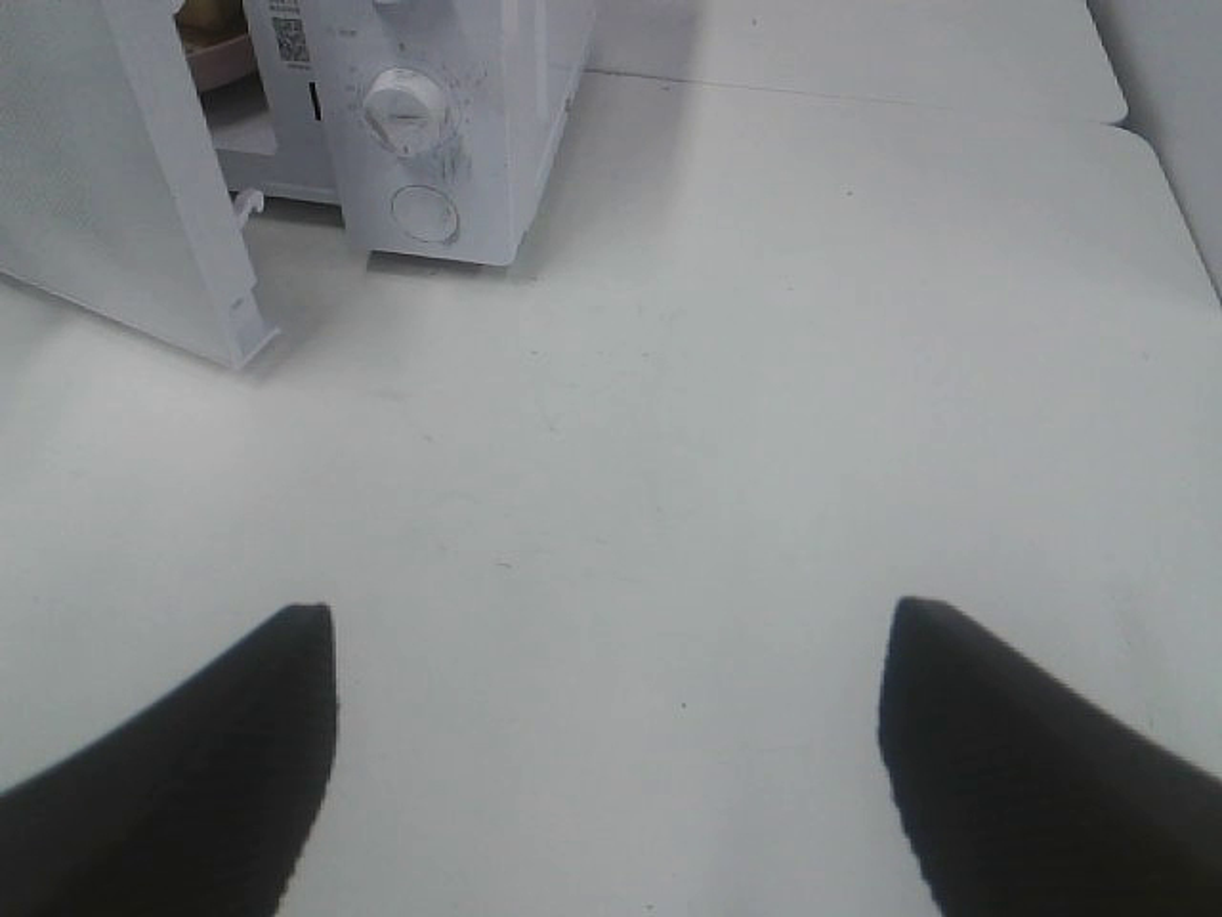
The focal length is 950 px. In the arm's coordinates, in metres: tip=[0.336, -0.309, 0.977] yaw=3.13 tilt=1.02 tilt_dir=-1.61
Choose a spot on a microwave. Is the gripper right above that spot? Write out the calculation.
Microwave: pixel (413, 115)
Where the gripper would land: below the image
Error right in the image: about -0.078 m
Error up in the image: about 0.332 m
Image right, in the arm's axes = (cos(yaw), sin(yaw)) = (cos(3.13), sin(3.13)) = (-1.000, 0.012)
Image up, in the arm's axes = (-sin(yaw), cos(yaw)) = (-0.012, -1.000)
Move = error right * image right + error up * image up = -0.078 * (-1.000, 0.012) + 0.332 * (-0.012, -1.000) = (0.074, -0.333) m
New position = tip + move = (0.336, -0.309) + (0.074, -0.333) = (0.410, -0.642) m
Distance to move = sqrt(0.074^2 + (-0.333)^2) = 0.341 m
Lined up (within 0.02 m)? 0.341 >= 0.02, so no
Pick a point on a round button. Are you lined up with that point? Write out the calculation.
Round button: pixel (426, 214)
Where the gripper would land: below the image
Error right in the image: about -0.079 m
Error up in the image: about 0.343 m
Image right, in the arm's axes = (cos(yaw), sin(yaw)) = (cos(3.13), sin(3.13)) = (-1.000, 0.012)
Image up, in the arm's axes = (-sin(yaw), cos(yaw)) = (-0.012, -1.000)
Move = error right * image right + error up * image up = -0.079 * (-1.000, 0.012) + 0.343 * (-0.012, -1.000) = (0.075, -0.344) m
New position = tip + move = (0.336, -0.309) + (0.075, -0.344) = (0.411, -0.653) m
Distance to move = sqrt(0.075^2 + (-0.344)^2) = 0.352 m
Lined up (within 0.02 m)? 0.352 >= 0.02, so no
